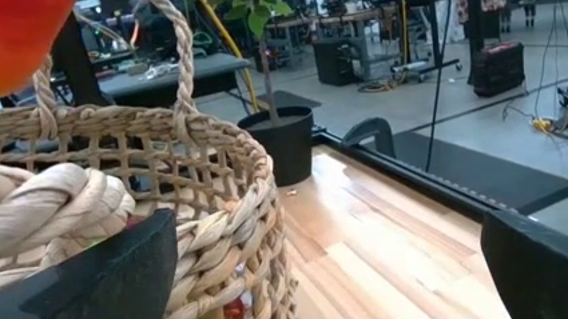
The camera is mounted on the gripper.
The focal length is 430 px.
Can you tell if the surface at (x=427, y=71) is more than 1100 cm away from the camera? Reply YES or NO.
NO.
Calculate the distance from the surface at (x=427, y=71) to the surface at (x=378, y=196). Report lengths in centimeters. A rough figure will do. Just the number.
522
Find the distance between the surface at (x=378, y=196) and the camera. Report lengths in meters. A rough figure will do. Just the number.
0.55
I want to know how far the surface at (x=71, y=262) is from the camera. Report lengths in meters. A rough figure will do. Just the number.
0.08
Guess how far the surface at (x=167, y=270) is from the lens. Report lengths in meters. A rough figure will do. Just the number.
0.10
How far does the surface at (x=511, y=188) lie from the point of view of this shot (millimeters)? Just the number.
2439
